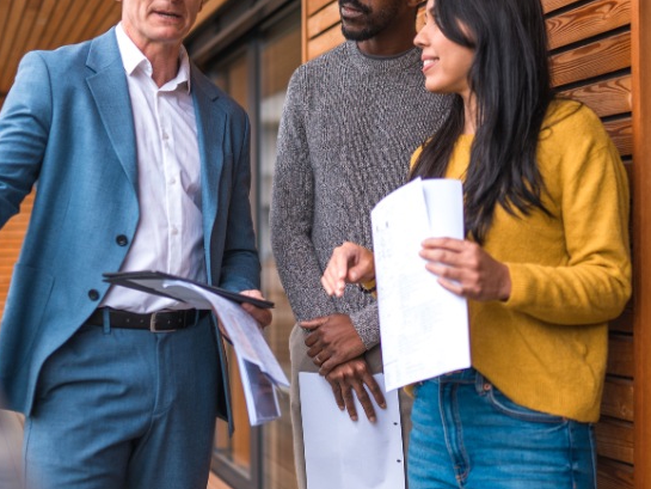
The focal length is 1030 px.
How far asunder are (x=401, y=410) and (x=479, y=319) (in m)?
0.54

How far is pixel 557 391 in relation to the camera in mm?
1579

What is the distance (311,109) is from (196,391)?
2.34ft

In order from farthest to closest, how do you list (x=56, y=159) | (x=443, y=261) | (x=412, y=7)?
(x=412, y=7) > (x=56, y=159) > (x=443, y=261)

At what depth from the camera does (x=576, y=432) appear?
1596mm

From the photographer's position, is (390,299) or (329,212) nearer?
(390,299)

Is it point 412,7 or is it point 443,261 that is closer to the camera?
point 443,261

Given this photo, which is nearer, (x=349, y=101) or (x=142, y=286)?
(x=142, y=286)

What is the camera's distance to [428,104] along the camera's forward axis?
2.13m

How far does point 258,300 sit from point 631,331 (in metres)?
0.72

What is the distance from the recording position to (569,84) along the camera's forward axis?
2.14 meters

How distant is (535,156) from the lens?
5.30ft

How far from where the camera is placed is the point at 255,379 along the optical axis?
5.73 ft

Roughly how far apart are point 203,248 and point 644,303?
0.83m

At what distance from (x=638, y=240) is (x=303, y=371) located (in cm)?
78

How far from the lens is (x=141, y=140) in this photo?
6.39ft

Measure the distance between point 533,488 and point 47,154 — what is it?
1.01 meters

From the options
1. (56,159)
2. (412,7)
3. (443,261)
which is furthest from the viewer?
(412,7)

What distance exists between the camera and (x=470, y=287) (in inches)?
56.9

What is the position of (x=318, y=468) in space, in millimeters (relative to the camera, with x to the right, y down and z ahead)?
(-15, 467, 2165)

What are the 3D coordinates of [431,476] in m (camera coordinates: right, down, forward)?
(0.17, 0.38, 1.69)

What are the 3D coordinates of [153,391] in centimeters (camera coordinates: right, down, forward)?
(-31, 27, 187)

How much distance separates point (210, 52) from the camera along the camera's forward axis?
19.9 ft
